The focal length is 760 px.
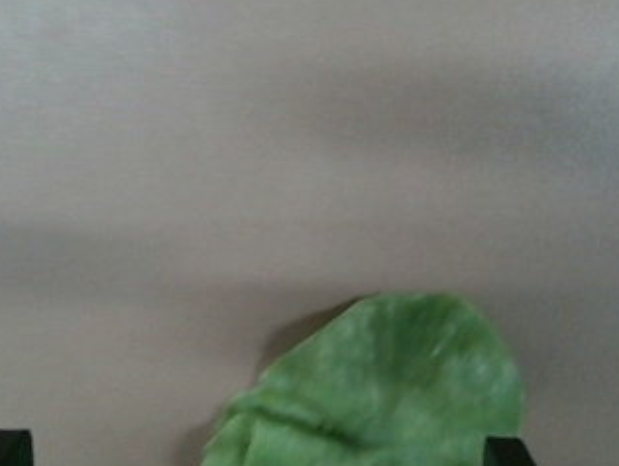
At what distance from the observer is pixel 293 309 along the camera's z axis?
0.995 ft

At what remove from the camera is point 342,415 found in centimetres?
30.2

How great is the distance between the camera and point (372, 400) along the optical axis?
0.986ft

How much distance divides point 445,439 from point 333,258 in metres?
0.085

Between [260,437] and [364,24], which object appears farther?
[260,437]

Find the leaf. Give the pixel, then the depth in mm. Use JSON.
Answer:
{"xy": [360, 435], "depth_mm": 303}

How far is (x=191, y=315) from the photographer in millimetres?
301

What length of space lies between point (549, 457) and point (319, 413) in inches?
3.97

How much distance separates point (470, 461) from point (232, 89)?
6.93 inches

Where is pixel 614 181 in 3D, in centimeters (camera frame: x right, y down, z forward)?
(11.9, -2.0, 29.7)

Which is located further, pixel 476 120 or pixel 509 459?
pixel 476 120

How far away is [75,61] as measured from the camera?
27.7 centimetres

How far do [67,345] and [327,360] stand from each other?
102mm

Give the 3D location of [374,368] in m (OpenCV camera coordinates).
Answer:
(0.025, 0.052, 0.299)

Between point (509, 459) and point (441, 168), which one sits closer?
point (509, 459)

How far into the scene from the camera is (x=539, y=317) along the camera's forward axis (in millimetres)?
308

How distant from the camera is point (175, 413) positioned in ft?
1.018

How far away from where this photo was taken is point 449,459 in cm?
31.0
